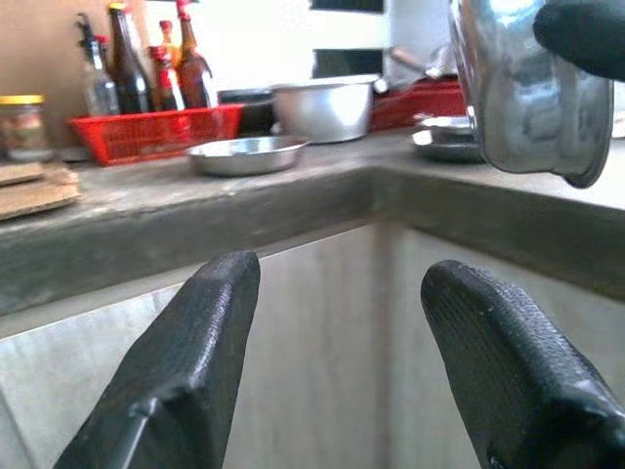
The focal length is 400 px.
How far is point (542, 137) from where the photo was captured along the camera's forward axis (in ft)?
0.732

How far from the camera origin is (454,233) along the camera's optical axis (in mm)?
486

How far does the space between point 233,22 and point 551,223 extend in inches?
34.19

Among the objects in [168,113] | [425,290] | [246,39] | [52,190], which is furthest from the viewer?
[246,39]

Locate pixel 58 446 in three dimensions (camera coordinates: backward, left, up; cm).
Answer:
(-43.5, 28.2, -23.2)

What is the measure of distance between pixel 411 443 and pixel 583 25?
29.01 inches

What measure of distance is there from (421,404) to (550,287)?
0.355m

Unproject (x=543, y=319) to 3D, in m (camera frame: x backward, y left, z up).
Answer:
(-0.068, -0.039, -0.014)

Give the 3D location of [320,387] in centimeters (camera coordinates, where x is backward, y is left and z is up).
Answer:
(-64.5, -0.9, -24.8)

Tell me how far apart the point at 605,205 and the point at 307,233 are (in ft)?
1.084

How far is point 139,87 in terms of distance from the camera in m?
0.724

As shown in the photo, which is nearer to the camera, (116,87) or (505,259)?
(505,259)

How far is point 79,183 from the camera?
1.881ft

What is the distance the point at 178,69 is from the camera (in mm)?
761

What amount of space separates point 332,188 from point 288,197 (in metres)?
0.069

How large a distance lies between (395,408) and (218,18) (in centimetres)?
93.4

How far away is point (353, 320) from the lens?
0.640m

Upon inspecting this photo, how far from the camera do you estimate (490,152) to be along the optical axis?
0.777ft

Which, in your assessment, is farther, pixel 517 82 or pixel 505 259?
pixel 505 259

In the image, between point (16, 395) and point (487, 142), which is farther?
point (16, 395)

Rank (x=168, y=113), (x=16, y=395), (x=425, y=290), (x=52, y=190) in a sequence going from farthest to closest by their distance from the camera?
1. (x=168, y=113)
2. (x=52, y=190)
3. (x=16, y=395)
4. (x=425, y=290)

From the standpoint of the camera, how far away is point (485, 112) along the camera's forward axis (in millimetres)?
227

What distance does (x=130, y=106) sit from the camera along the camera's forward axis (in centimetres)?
72.1
